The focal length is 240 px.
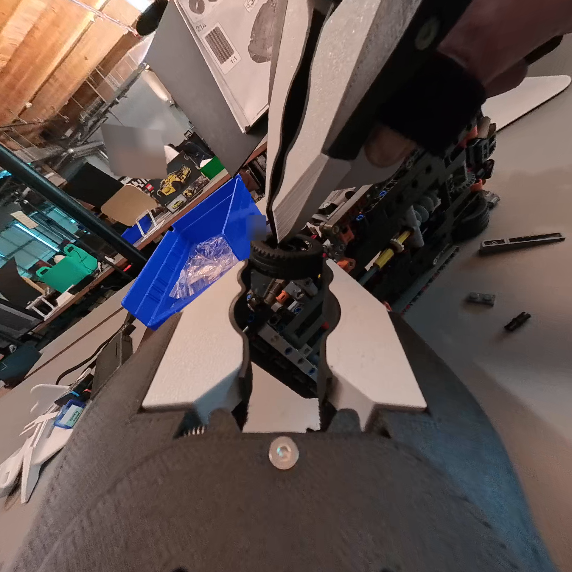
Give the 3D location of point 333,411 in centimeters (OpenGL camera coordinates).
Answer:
(3.6, -9.6, -18.3)

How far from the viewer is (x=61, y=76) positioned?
4932 millimetres

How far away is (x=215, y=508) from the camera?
42mm

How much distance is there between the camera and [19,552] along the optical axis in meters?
0.247

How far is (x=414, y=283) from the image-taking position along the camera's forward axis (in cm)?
21.6

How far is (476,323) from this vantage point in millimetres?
177

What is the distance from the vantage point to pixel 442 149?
0.310ft

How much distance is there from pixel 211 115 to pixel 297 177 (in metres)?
0.333

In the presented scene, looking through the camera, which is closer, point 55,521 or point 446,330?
point 55,521

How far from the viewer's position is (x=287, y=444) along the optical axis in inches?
2.02

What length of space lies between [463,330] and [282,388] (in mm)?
162

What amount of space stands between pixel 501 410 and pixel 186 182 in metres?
2.038

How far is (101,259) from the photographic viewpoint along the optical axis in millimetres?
1860

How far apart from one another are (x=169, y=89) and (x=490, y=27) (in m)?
0.448

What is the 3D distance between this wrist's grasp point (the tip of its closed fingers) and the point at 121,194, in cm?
203.1

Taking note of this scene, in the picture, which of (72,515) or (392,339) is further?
(392,339)

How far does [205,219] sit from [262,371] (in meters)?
0.434

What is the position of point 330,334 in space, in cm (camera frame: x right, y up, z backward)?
(1.5, -1.7, -8.2)

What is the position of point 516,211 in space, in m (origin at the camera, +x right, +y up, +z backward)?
(0.208, 0.067, -0.216)

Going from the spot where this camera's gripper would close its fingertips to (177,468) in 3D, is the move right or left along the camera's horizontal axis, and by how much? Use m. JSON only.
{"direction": "left", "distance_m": 0.021}

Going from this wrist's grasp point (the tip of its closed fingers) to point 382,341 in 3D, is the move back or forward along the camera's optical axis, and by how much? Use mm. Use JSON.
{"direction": "back", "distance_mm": 72}

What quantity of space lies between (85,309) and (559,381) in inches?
134.73

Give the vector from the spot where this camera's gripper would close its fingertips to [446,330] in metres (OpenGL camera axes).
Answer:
(0.124, -0.050, -0.034)

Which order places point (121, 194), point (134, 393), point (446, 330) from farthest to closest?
point (121, 194) → point (446, 330) → point (134, 393)

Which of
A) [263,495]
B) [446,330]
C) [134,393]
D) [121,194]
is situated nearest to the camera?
[263,495]

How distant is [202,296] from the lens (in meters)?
0.101

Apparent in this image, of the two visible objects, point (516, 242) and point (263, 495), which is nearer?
point (263, 495)
